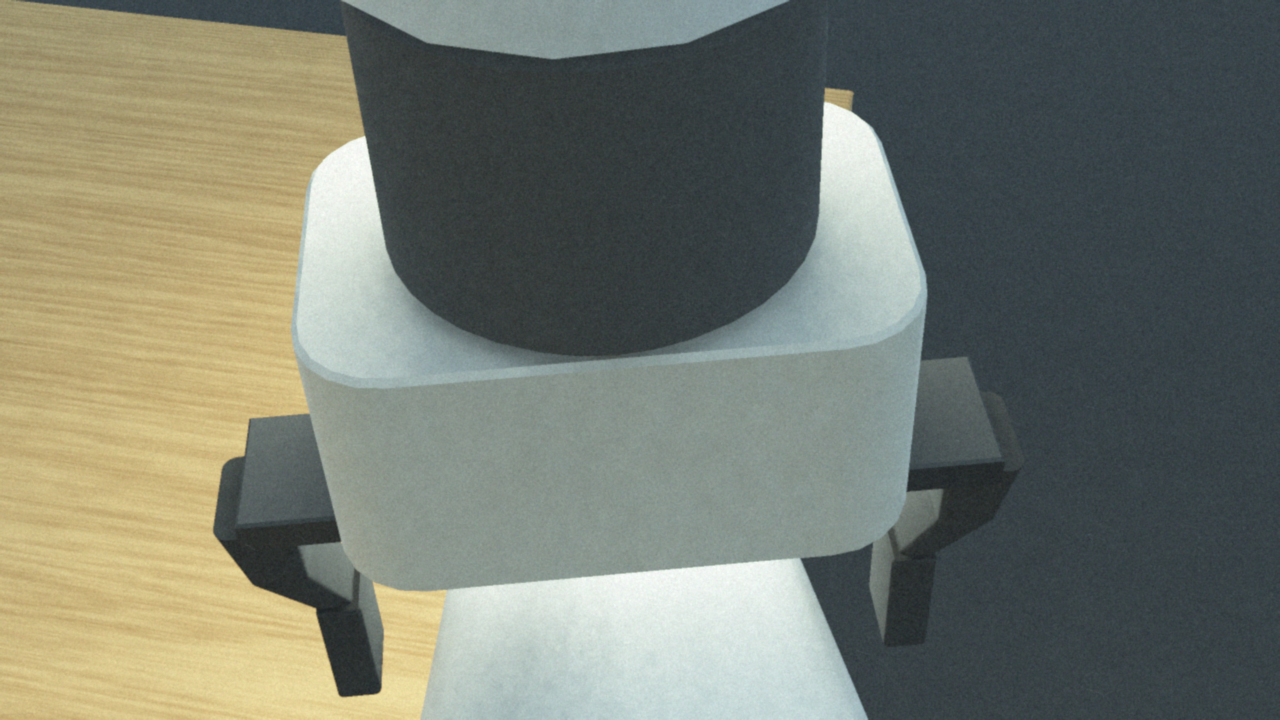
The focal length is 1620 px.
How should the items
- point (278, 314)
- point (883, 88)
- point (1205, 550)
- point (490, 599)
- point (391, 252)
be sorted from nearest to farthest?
point (391, 252), point (490, 599), point (278, 314), point (1205, 550), point (883, 88)

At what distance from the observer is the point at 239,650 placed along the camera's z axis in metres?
0.750

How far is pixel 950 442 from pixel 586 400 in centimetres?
6.9

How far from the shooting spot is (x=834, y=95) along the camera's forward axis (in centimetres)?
116.3

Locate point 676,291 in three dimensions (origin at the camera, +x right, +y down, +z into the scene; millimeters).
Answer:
(4, -8, 195)

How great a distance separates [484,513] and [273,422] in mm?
54

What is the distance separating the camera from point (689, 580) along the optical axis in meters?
0.266

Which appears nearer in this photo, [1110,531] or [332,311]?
[332,311]

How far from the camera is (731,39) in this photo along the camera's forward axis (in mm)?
176

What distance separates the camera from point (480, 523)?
8.71 inches

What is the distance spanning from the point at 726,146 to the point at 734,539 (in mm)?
66

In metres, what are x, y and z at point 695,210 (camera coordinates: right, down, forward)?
(0.006, -0.017, 0.188)

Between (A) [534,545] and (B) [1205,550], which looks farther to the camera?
(B) [1205,550]

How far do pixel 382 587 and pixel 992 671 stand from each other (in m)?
1.181

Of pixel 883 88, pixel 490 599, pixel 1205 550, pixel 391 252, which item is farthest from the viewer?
pixel 883 88

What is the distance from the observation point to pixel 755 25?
177 mm

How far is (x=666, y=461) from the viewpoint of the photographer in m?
0.216

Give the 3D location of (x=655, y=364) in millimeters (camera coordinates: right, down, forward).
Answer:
(2, 1, 204)

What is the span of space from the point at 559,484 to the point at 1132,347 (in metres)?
2.182

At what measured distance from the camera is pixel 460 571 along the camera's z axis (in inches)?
8.96

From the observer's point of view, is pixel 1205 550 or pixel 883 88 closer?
pixel 1205 550

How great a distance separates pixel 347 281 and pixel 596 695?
0.245ft

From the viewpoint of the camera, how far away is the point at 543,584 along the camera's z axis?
26.9cm
